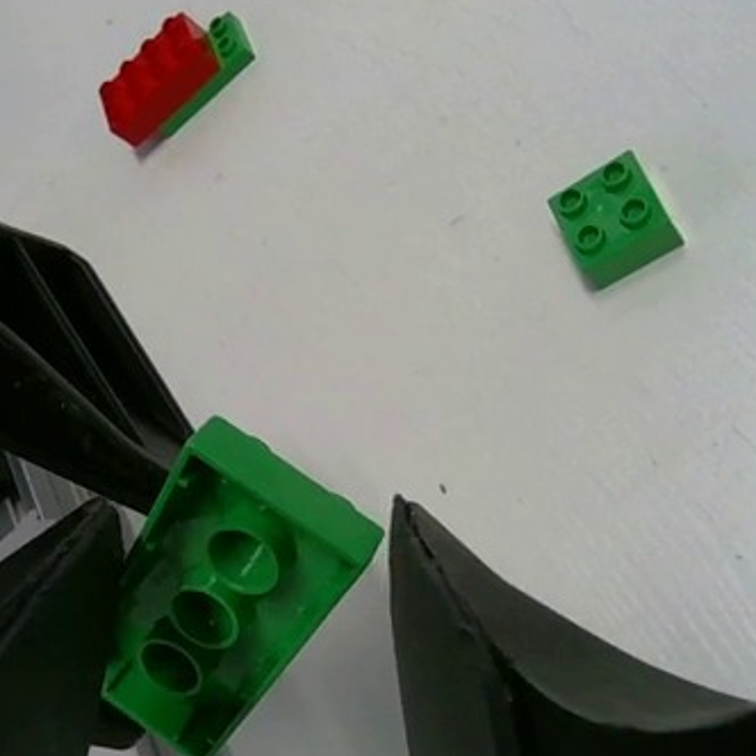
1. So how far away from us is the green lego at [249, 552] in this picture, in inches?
5.6 in
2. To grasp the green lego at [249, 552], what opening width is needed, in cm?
3.2 cm
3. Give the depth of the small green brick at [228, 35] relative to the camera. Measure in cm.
44.9 cm
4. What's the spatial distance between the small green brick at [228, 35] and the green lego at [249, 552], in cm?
37.5 cm
